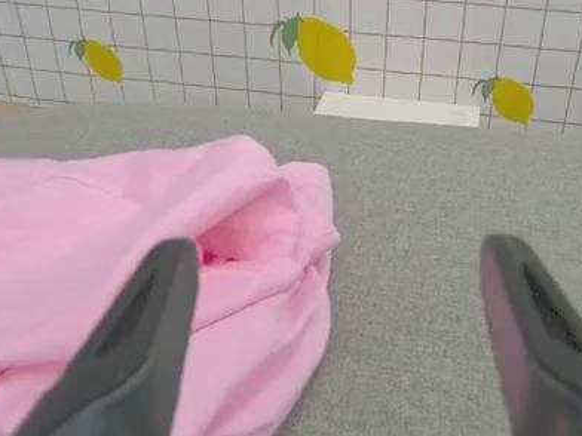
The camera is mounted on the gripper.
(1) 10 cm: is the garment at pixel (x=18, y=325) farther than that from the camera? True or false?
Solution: true
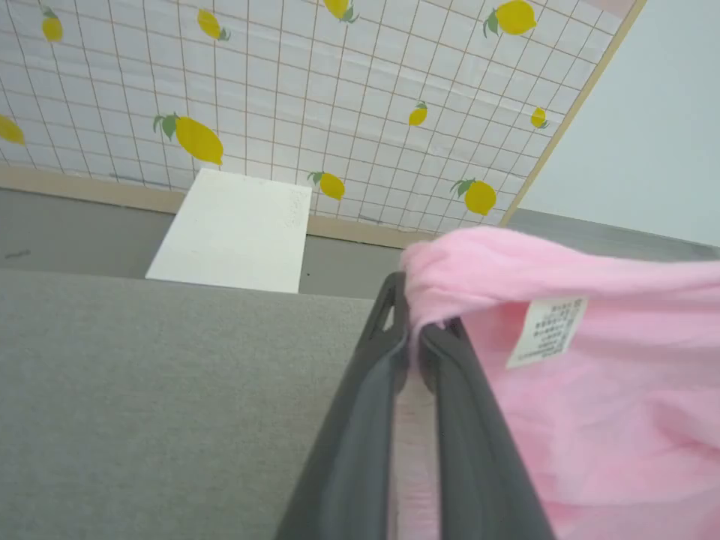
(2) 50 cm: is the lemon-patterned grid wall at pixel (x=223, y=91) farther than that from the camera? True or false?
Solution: true
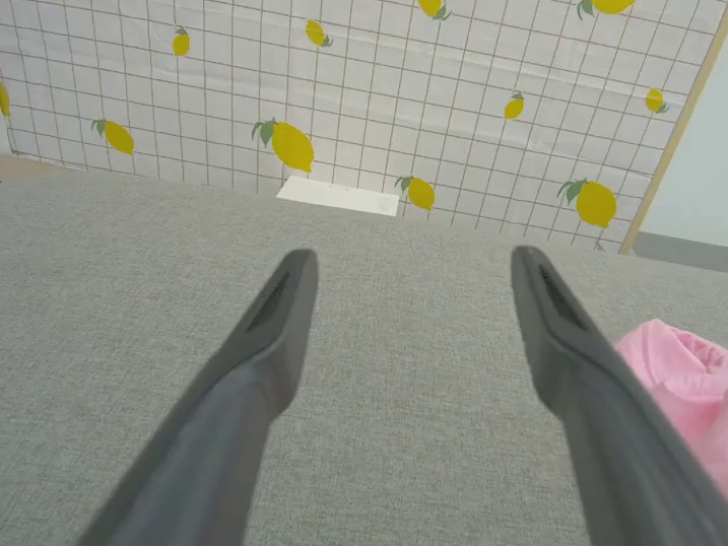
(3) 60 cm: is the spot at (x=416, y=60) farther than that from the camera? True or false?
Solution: true
